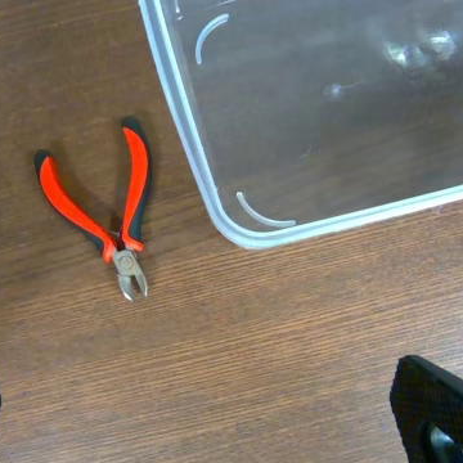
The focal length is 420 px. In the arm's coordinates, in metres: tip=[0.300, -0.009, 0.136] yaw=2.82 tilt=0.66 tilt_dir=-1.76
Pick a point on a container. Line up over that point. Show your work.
Container: at (365, 116)
Where the gripper would land: (220, 343)
Gap right in the picture ≈ 0.090 m
Gap up in the picture ≈ 0.136 m
Picture right, in the arm's axes = (cos(yaw), sin(yaw)) = (cos(2.82), sin(2.82)) = (-0.949, 0.316)
Picture up, in the arm's axes = (-sin(yaw), cos(yaw)) = (-0.316, -0.949)
Move = gap right × picture right + gap up × picture up = 0.090 × (-0.949, 0.316) + 0.136 × (-0.316, -0.949) = (-0.128, -0.101) m
Target = tip + move = (0.300, -0.009) + (-0.128, -0.101) = (0.172, -0.110) m
Distance to move = √((-0.128)² + (-0.101)²) = 0.163 m
Lined up before moving (within 0.02 m)? 0.163 ≥ 0.02, so no
